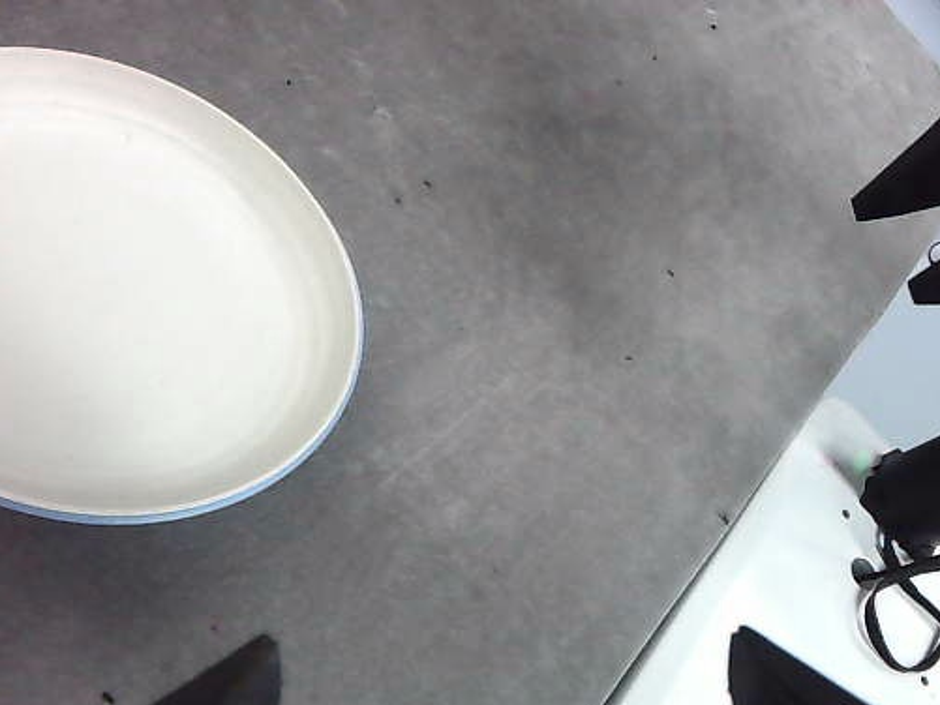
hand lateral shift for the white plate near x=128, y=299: left by 15.2 cm
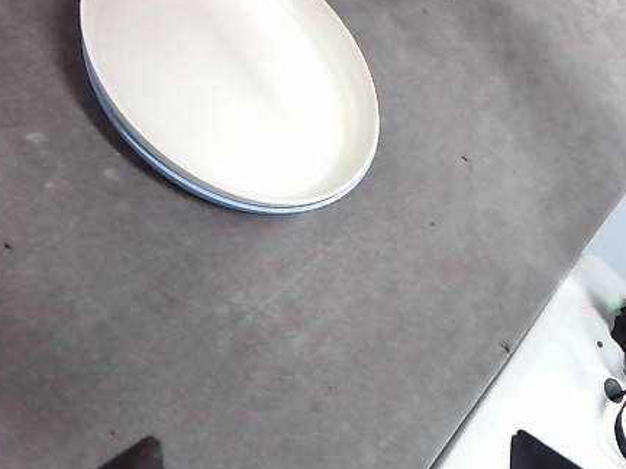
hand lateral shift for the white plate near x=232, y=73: left by 7.4 cm
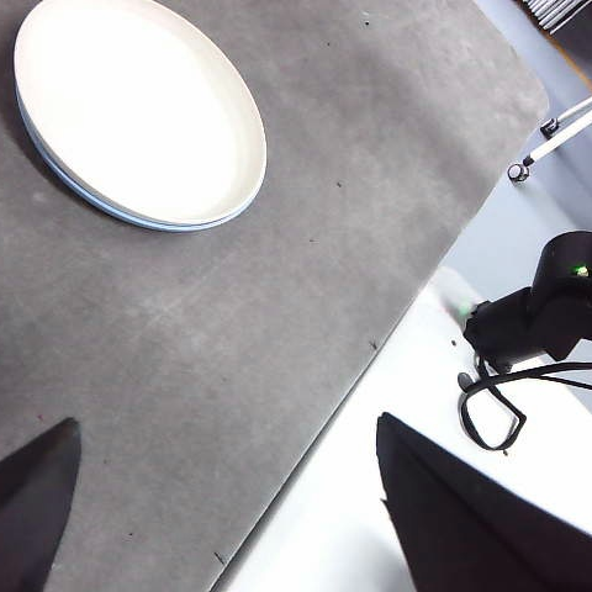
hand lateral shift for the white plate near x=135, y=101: left by 7.8 cm
